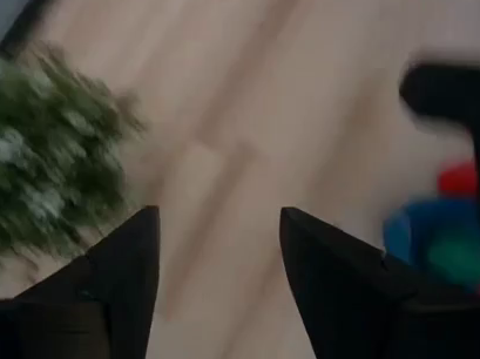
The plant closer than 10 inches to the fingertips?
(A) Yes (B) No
A

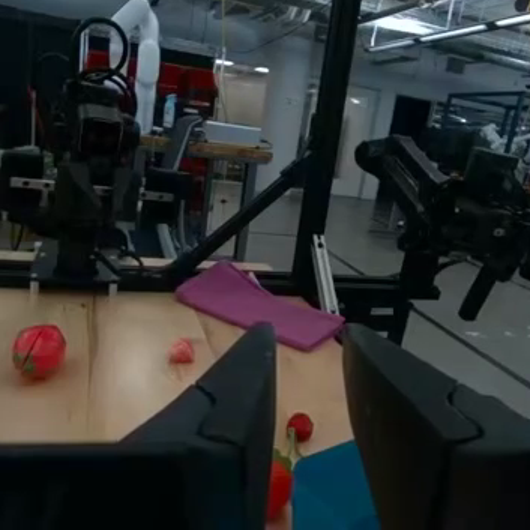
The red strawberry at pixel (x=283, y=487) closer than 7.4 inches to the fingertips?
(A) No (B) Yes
A

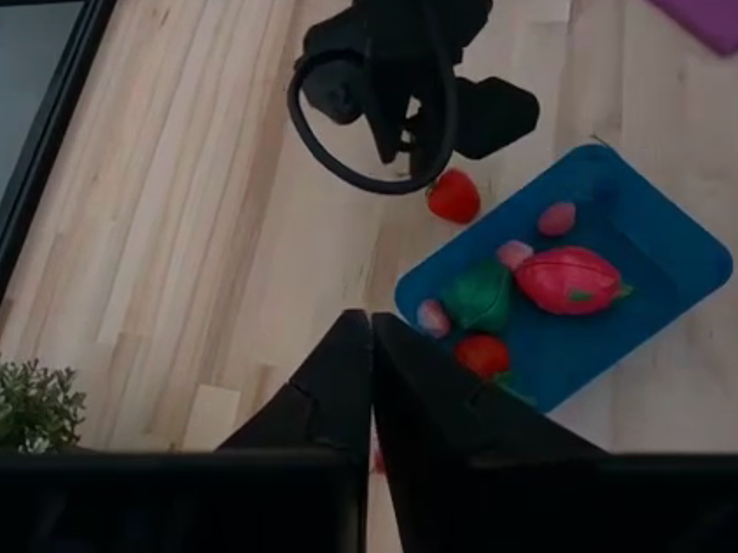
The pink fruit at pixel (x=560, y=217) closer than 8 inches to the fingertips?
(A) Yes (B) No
B

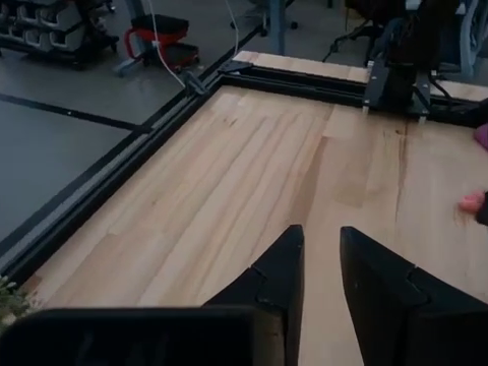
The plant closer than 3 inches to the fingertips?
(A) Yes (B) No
B

